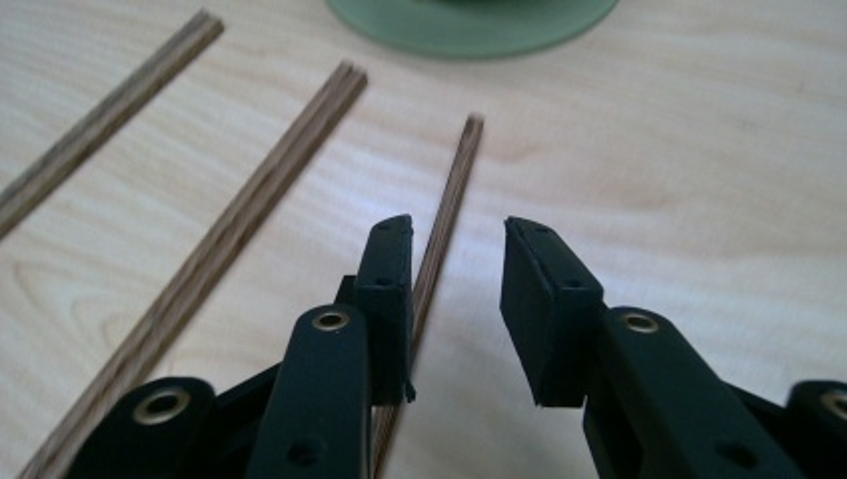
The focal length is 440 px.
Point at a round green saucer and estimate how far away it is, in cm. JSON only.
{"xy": [472, 28], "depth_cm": 19.6}
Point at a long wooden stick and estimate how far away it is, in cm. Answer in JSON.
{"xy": [124, 372], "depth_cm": 13.6}
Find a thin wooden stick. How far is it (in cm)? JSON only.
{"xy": [448, 214], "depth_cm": 15.7}
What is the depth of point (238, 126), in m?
0.183
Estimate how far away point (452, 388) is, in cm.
13.0
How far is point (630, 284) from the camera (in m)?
0.141
